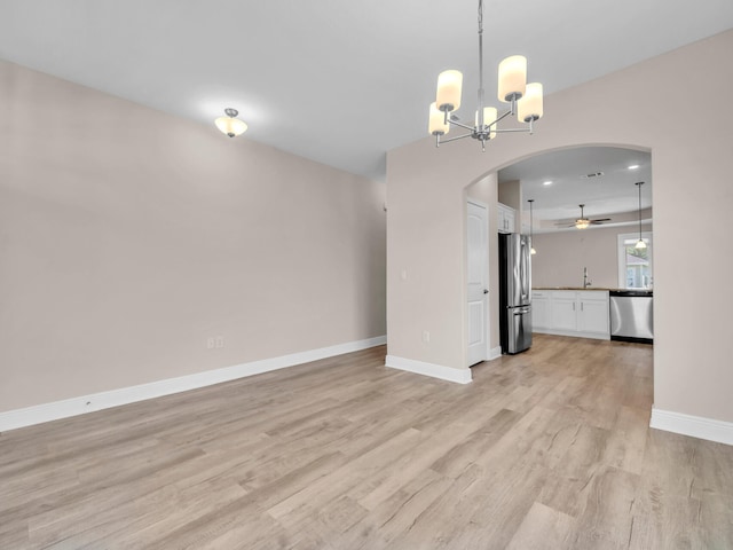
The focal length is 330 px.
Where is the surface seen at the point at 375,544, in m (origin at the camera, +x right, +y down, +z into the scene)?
(0.04, 1.17, 1.43)

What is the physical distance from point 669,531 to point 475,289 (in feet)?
9.86

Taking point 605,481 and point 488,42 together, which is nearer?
point 605,481

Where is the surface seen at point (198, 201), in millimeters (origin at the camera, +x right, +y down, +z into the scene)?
(-1893, -833, 3709)

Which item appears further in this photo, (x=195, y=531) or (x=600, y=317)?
(x=600, y=317)

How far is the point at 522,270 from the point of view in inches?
205

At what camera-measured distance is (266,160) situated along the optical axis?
4340 mm

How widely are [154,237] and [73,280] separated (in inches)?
29.6

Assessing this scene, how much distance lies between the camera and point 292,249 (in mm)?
4609

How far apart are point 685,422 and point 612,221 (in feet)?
24.7

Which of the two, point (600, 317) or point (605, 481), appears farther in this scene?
point (600, 317)

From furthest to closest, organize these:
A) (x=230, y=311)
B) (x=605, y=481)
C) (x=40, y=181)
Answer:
(x=230, y=311) → (x=40, y=181) → (x=605, y=481)

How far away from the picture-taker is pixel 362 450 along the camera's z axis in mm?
2232

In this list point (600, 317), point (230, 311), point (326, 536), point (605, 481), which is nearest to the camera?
point (326, 536)

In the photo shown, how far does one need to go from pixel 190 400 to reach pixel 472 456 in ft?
8.67

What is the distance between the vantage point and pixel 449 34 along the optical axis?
7.72ft

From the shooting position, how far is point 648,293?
19.5ft

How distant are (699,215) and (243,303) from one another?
4.37 meters

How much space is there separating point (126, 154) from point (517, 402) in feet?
14.6

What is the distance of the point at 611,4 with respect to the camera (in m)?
2.08

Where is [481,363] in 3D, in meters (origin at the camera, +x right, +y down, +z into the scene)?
(1.56, 1.20, 4.45)

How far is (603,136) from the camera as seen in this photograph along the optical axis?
2.79 m

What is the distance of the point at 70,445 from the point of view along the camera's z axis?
234cm
